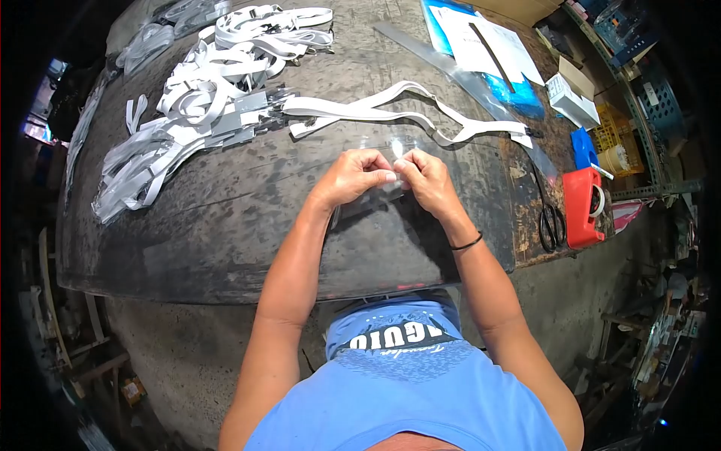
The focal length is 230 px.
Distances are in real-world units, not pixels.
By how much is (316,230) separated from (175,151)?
1.194 feet

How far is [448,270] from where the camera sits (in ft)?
1.355

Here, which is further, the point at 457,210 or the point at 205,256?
the point at 205,256

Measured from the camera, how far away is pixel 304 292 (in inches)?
13.20

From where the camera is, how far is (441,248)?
1.376 feet

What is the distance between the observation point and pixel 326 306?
534 millimetres

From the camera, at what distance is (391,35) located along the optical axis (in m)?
0.445

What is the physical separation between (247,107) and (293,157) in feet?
0.518

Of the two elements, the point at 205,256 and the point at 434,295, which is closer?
the point at 205,256

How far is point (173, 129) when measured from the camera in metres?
0.327

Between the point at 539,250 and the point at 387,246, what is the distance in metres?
0.375

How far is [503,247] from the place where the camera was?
0.420m

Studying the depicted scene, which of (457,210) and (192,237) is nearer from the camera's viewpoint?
(457,210)

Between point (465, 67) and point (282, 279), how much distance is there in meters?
0.638

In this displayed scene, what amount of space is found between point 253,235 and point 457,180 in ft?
1.351

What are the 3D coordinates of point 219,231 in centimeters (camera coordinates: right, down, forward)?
(-28.2, 0.4, 39.1)

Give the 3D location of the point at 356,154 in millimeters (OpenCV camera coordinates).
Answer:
(-9, -111, 332)

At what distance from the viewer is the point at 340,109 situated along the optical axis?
0.417 metres

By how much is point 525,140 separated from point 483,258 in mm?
378

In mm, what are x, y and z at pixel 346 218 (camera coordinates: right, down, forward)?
(-29, -19, 409)

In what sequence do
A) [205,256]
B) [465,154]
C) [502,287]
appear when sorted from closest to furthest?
[502,287] < [205,256] < [465,154]

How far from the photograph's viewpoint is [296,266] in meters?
0.330

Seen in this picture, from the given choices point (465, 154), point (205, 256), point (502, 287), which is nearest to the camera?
point (502, 287)
